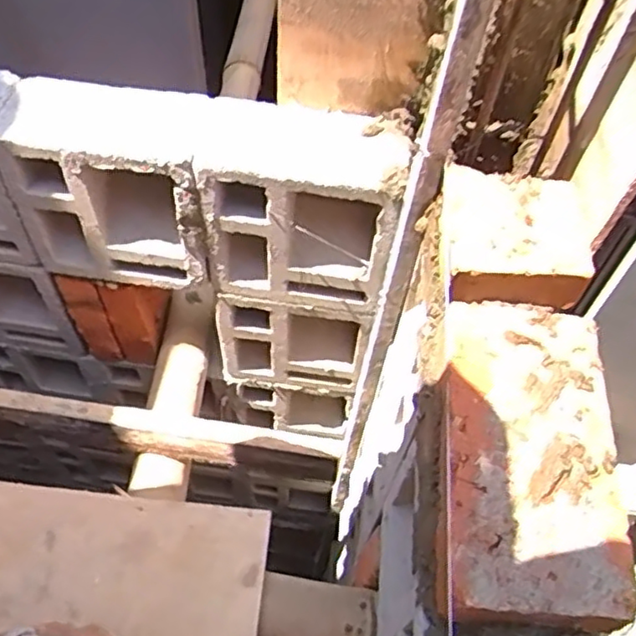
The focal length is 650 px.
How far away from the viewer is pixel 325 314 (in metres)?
0.77

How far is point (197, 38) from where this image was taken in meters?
1.80

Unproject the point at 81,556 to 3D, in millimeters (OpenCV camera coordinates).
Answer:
(-236, 238, 648)

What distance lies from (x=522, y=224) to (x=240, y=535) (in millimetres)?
405

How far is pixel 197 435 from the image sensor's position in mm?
753

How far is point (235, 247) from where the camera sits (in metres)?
0.70

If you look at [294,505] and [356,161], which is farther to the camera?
[294,505]

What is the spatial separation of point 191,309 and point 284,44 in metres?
0.44

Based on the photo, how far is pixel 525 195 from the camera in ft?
1.64

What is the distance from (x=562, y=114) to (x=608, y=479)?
324mm

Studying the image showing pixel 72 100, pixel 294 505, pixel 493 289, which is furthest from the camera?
pixel 294 505

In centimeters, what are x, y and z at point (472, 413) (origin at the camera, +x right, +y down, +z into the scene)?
(9.3, 5.8, 39.2)

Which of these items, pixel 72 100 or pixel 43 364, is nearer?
pixel 72 100

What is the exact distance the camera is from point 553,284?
1.514 ft

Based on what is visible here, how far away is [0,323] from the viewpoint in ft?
2.92

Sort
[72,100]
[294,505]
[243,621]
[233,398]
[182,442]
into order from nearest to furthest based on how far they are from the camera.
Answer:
[243,621] < [72,100] < [182,442] < [233,398] < [294,505]

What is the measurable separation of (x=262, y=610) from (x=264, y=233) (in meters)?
0.38

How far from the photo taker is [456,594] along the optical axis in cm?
33.9

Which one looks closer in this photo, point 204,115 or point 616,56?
point 616,56

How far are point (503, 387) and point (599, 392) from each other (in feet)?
0.19

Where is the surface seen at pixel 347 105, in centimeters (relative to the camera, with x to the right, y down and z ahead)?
(3.0, -21.2, 64.8)

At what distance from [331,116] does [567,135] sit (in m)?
0.23

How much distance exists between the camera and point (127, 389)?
39.33 inches
